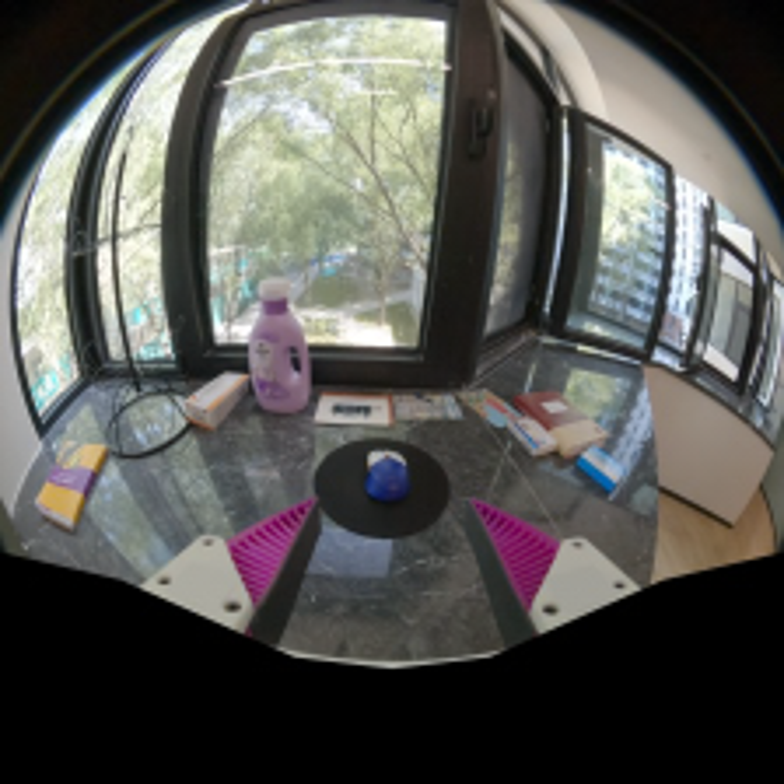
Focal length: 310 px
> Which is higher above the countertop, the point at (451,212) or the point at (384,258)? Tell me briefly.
The one that's higher is the point at (451,212).
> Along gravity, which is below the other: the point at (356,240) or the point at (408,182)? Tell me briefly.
Of the point at (356,240) and the point at (408,182), the point at (356,240) is lower.
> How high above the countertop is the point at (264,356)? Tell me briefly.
The point at (264,356) is 5.0 inches above the countertop.
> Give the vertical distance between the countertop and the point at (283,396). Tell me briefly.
Measured up from the countertop, the point at (283,396) is at 1.6 inches.
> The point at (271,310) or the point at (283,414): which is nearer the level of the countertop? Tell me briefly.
The one that's lower is the point at (283,414).
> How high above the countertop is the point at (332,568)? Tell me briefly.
The point at (332,568) is 0.0 inches above the countertop.
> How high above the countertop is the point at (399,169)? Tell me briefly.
Relative to the countertop, the height of the point at (399,169) is 20.0 inches.
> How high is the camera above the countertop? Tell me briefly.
The lens's height over the countertop is 14.5 inches.
